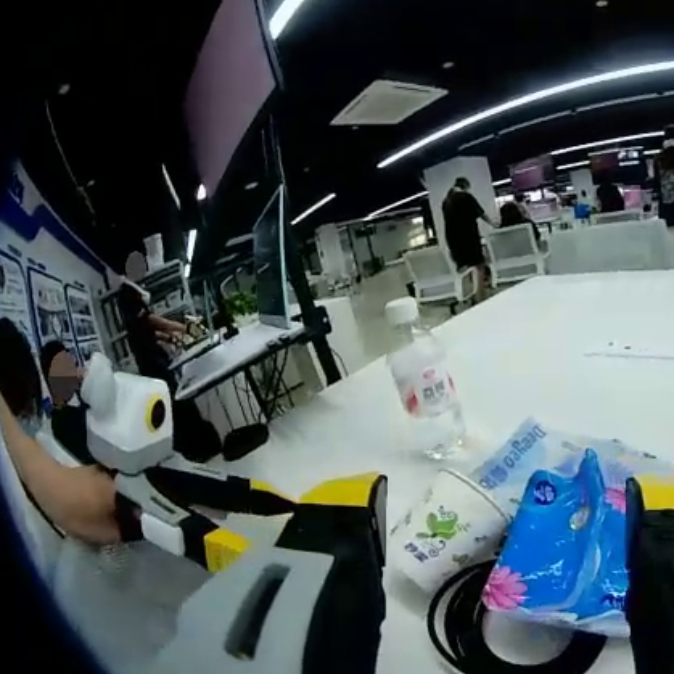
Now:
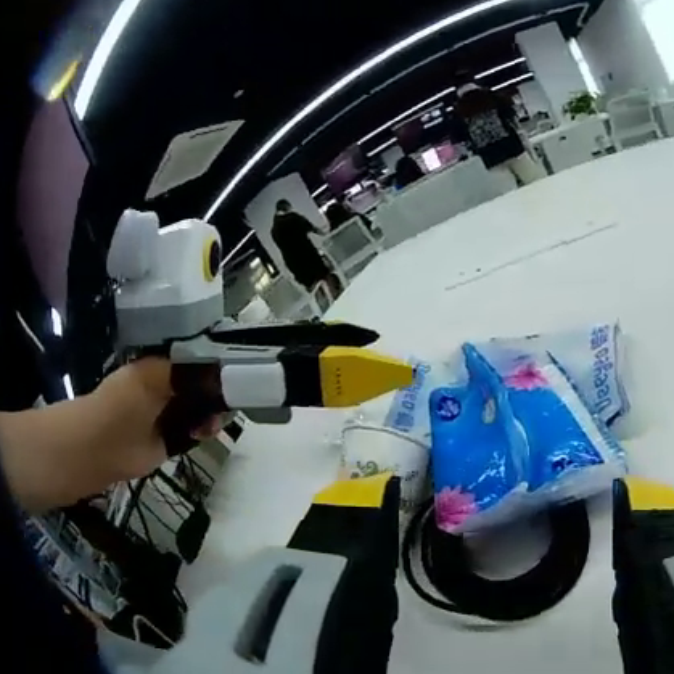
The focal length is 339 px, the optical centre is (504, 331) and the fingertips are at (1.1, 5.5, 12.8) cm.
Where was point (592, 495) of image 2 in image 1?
[615, 636]
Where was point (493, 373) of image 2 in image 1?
[599, 485]
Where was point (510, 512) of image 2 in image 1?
[548, 623]
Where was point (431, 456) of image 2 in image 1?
[508, 531]
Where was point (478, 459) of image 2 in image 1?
[546, 556]
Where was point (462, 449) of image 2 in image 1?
[538, 539]
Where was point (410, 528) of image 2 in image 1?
[451, 579]
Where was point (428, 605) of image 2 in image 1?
[437, 653]
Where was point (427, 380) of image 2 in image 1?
[537, 445]
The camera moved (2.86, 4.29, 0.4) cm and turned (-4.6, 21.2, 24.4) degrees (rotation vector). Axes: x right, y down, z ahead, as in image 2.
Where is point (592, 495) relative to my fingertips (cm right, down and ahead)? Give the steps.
Match in image 1: (615, 636)
Lens distortion: too large to triangulate
Depth by eye ~ 17.9 cm
Right of the camera ~ 5.2 cm
Down from the camera ~ 9.7 cm
Offset = (right, down, depth) - fingertips = (5.2, 9.7, 17.9) - (1.1, 5.5, 12.8) = (4.1, 4.2, 5.1) cm
Would the fingertips close on that exact spot? no
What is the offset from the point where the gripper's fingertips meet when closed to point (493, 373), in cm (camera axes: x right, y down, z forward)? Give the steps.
Match in image 1: (599, 485)
Lens distortion: too large to triangulate
Depth by eye ~ 21.9 cm
Right of the camera = (x - centre x) * depth / focal length = (493 - 504) * 21.9 / 339 = -0.7 cm
Down from the camera = (y - centre y) * depth / focal length = (373 - 331) * 21.9 / 339 = 2.7 cm
Offset = (right, down, depth) - fingertips = (-0.7, 2.7, 21.9) - (1.1, 5.5, 12.8) = (-1.8, -2.8, 9.1) cm
Would the fingertips close on that exact spot? no
